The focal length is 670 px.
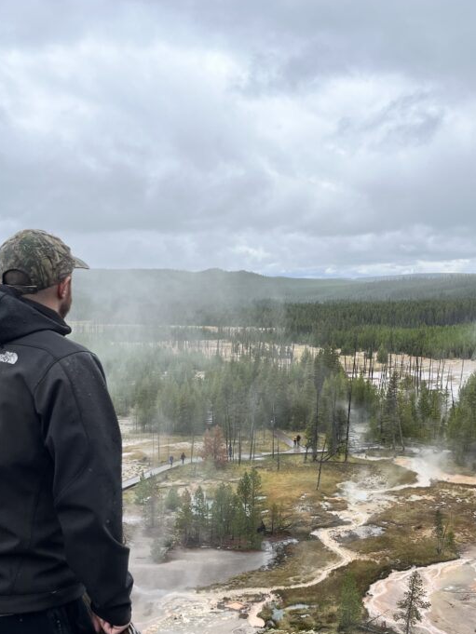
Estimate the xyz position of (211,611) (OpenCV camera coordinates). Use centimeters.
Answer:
(-129, 1460, 3232)

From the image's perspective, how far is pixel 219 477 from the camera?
197ft

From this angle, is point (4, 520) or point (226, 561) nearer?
point (4, 520)

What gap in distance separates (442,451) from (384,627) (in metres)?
41.8

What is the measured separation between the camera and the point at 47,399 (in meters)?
2.19

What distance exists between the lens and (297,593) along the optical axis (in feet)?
113

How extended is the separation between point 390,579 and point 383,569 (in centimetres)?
124

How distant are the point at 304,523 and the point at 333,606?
14.1 metres

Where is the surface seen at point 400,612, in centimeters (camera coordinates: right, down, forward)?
(763, 1393, 3064)

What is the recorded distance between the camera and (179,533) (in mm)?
44244

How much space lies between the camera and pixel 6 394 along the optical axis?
225 cm

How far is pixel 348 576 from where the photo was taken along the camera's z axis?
3394cm

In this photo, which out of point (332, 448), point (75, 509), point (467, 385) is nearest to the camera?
point (75, 509)

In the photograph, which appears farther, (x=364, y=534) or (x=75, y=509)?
(x=364, y=534)

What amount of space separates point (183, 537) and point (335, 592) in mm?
13212

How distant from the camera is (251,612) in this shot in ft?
105

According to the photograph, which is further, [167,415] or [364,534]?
[167,415]

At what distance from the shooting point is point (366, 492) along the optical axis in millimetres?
54534

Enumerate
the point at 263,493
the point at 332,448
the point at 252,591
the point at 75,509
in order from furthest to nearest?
the point at 332,448 > the point at 263,493 > the point at 252,591 > the point at 75,509

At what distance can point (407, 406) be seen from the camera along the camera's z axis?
73.9 metres

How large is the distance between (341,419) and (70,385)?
238ft

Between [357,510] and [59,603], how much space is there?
164 ft

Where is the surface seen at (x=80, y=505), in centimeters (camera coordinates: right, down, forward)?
(-50, 61, 211)
